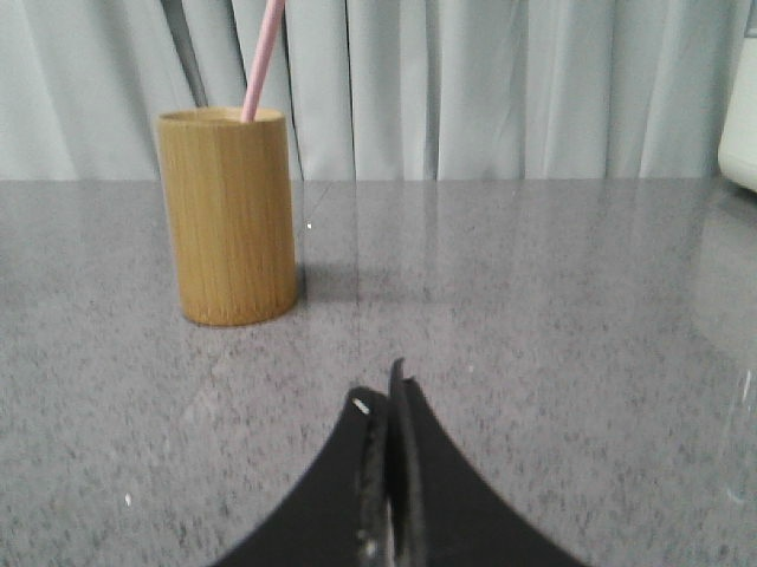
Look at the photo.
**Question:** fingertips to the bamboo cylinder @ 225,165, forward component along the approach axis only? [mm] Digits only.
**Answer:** 246

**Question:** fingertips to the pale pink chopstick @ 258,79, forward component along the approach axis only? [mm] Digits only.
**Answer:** 252

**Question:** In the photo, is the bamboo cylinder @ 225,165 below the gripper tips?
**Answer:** no

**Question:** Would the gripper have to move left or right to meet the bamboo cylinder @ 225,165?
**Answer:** left

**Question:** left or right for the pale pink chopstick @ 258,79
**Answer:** left

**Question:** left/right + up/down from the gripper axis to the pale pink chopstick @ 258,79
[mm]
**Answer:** 71 left / 56 up

